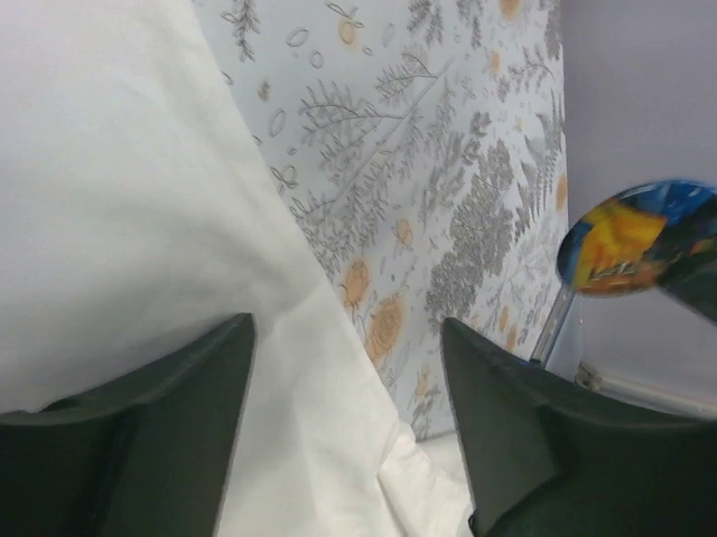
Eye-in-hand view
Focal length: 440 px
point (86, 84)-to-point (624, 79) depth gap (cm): 31
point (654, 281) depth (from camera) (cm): 13
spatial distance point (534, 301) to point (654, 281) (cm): 34
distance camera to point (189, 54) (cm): 12
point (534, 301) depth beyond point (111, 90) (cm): 34
